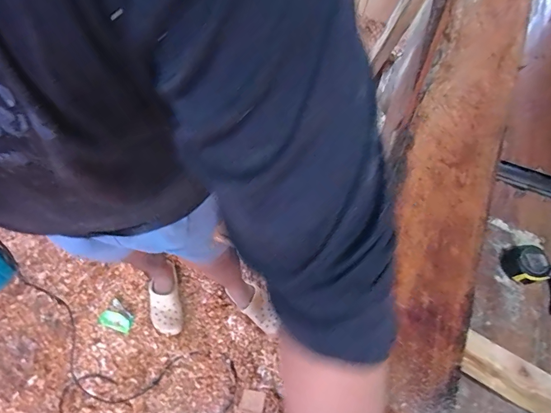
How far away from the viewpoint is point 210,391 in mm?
1130

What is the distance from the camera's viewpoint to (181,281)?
1281mm

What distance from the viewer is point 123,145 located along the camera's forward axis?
0.223m

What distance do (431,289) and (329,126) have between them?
0.441 meters

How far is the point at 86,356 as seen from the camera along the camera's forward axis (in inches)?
44.96

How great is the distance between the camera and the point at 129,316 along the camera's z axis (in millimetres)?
1194

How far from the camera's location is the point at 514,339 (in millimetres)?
610

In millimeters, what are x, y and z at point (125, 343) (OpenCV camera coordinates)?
(-525, 479, 1164)

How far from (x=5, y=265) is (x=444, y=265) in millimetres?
742

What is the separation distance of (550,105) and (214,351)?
1.152 meters

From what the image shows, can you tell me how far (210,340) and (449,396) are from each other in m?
0.882

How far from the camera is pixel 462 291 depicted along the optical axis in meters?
0.524

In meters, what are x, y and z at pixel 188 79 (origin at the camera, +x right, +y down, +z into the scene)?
(-0.037, -0.054, 0.147)

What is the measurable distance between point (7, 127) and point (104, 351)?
1207mm

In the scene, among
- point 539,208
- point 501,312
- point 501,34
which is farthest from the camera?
point 501,34

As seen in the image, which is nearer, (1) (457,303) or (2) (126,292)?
(1) (457,303)

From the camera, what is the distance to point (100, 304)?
47.93 inches

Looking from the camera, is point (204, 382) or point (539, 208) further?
point (204, 382)

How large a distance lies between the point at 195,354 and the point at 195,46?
120.8 cm

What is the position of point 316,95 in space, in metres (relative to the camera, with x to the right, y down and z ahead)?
(0.016, -0.043, 0.139)

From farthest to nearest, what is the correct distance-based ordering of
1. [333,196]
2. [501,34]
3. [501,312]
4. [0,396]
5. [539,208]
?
[0,396]
[501,34]
[539,208]
[501,312]
[333,196]

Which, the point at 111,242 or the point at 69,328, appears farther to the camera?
the point at 69,328

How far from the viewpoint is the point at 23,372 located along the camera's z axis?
1096 millimetres
